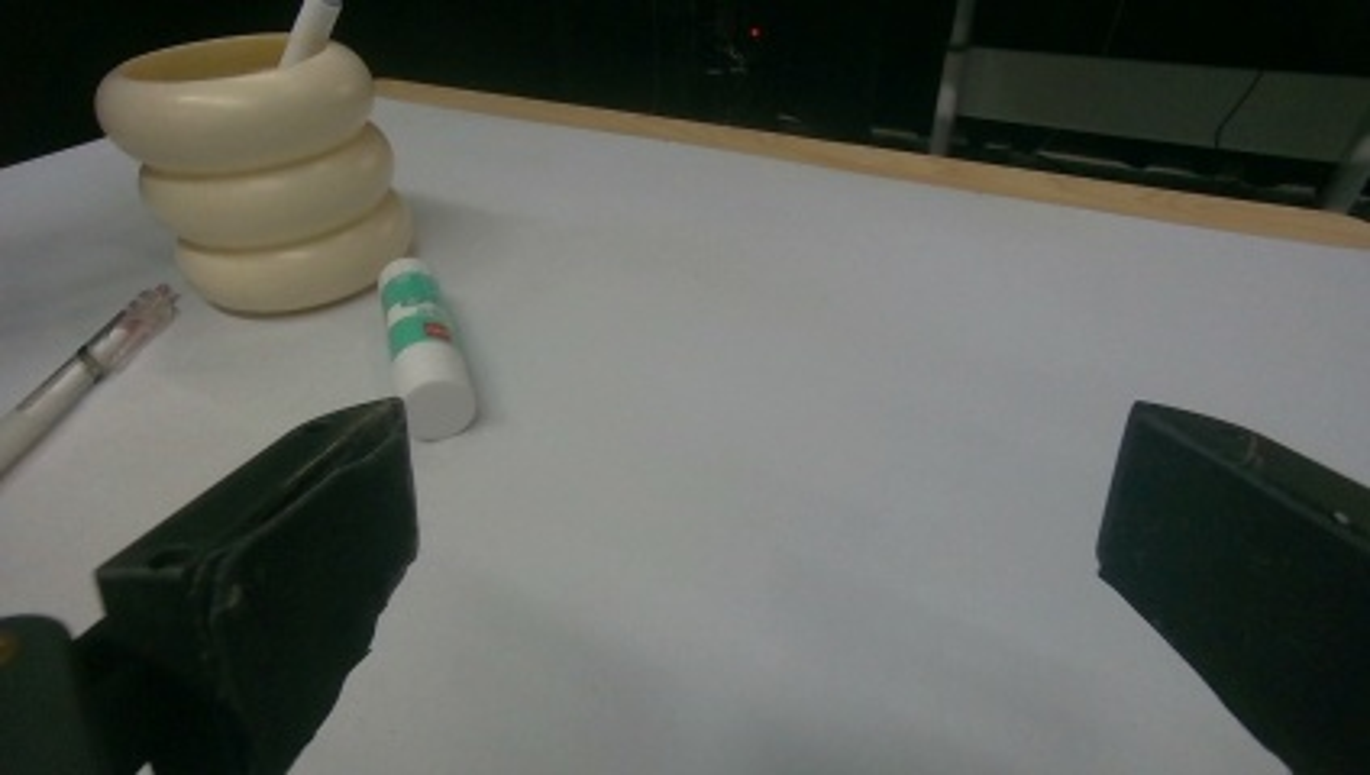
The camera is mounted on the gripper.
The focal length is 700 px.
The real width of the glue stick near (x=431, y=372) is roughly 0.021 m.
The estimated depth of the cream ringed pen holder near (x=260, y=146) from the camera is 0.266 m.
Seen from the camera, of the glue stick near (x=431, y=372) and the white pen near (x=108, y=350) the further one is the white pen.
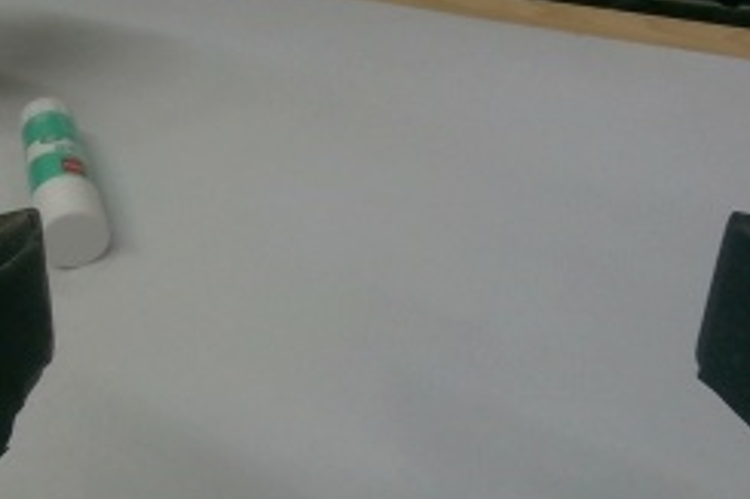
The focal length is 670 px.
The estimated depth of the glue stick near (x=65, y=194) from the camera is 0.247 m.
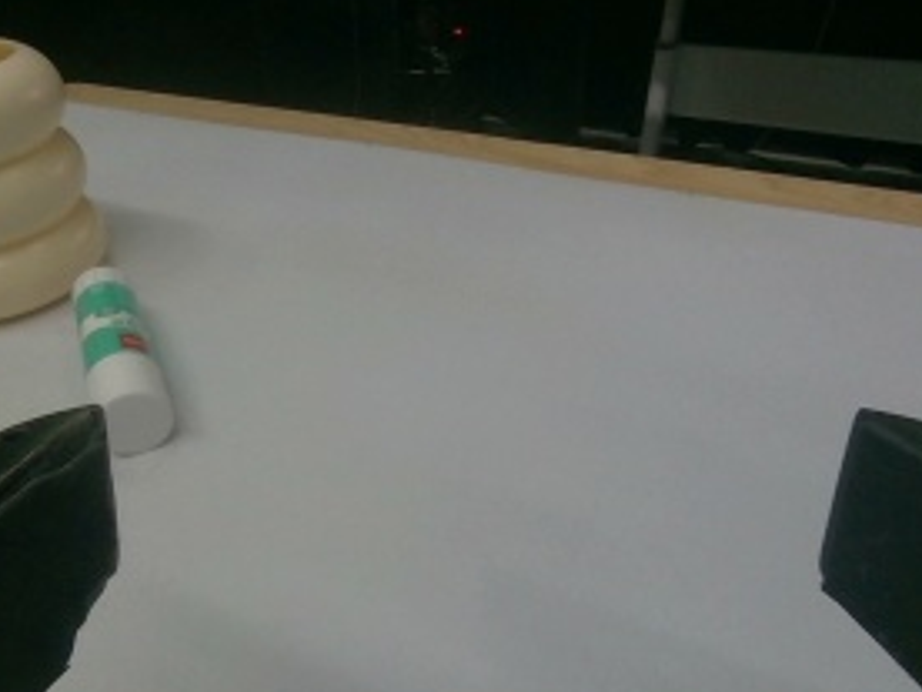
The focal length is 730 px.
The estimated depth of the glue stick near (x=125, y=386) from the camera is 0.237 m.
